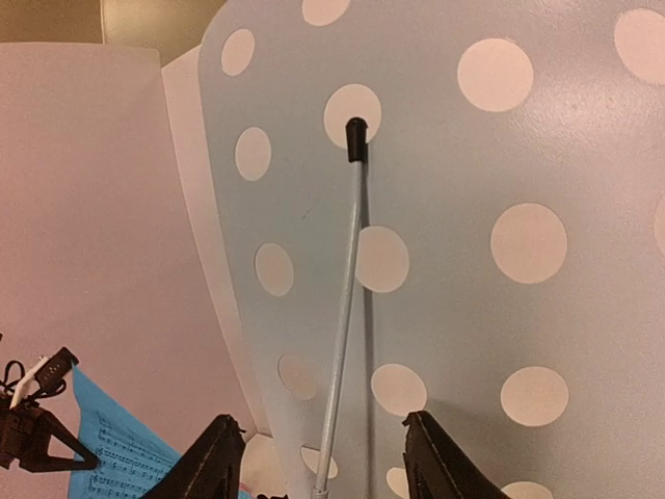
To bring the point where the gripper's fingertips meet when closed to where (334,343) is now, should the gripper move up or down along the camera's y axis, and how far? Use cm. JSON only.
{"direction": "up", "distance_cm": 2.0}

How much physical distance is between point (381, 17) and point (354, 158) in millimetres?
44

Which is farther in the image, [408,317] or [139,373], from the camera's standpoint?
[139,373]

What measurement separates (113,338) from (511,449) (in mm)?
649

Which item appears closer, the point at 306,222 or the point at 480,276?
the point at 480,276

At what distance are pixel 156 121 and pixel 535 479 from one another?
0.79m

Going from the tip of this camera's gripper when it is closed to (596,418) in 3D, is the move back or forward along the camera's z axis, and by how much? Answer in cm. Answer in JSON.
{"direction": "back", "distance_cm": 2.2}

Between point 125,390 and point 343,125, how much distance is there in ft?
2.17

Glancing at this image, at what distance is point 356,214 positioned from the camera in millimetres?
103

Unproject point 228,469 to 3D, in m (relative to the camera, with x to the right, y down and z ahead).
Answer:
(-0.026, 0.058, 0.081)

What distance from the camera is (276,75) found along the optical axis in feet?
0.37

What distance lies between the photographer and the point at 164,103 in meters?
0.68

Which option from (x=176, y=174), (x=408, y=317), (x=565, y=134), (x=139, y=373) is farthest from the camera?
(x=176, y=174)

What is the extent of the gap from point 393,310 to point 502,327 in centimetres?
3.3

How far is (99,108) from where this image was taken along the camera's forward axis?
53.8cm

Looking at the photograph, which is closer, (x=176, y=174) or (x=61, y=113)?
(x=61, y=113)

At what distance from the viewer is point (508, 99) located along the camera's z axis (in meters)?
0.07

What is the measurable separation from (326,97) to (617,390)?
120 millimetres

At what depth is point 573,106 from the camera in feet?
0.21

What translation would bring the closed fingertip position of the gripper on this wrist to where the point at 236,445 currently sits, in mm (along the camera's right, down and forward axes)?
(-25, 5, -1)

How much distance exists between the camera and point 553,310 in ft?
0.25

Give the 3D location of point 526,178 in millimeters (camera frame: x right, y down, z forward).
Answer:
(49, -17, 76)

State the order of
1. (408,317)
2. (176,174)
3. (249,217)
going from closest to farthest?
(408,317) → (249,217) → (176,174)

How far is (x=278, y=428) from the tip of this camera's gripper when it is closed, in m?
0.07

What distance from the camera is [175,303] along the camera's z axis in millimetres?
688

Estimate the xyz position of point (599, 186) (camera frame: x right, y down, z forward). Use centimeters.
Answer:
(6.4, -1.5, 6.6)

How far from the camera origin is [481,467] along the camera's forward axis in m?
0.10
